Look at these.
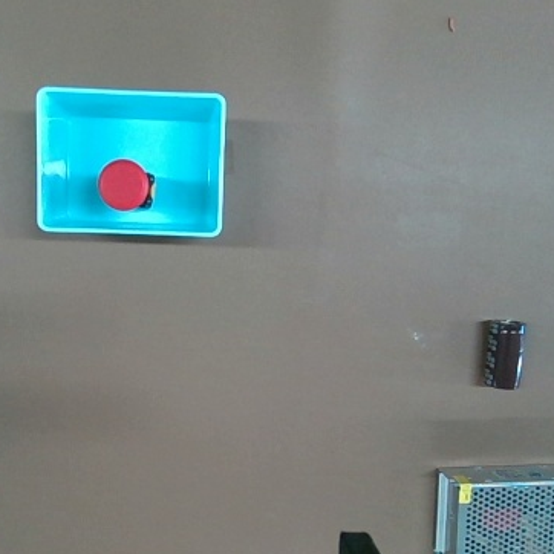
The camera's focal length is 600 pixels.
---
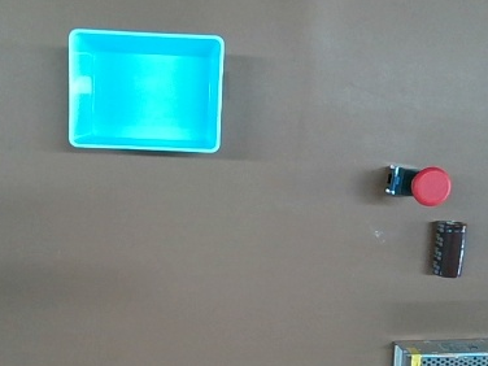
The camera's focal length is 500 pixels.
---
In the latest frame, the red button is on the right.
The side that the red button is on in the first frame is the left.
